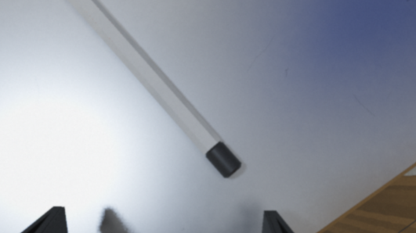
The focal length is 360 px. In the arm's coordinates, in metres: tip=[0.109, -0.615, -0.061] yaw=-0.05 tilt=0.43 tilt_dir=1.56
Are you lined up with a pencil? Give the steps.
Pencil: at (145, 71)
Going straight down, the gripper lands at: (170, 216)
Error right in the picture ≈ -0.011 m
Error up in the picture ≈ 0.056 m
Picture right, in the arm's axes = (cos(yaw), sin(yaw)) = (cos(-0.05), sin(-0.05)) = (0.999, -0.050)
Picture up, in the arm's axes = (-sin(yaw), cos(yaw)) = (0.050, 0.999)
Move = error right × picture right + error up × picture up = -0.011 × (0.999, -0.050) + 0.056 × (0.050, 0.999) = (-0.008, 0.056) m
New position = tip + move = (0.109, -0.615) + (-0.008, 0.056) = (0.101, -0.559) m
Distance to move = √((-0.008)² + 0.056²) = 0.057 m
Lined up (within 0.02 m)? 0.057 ≥ 0.02, so no
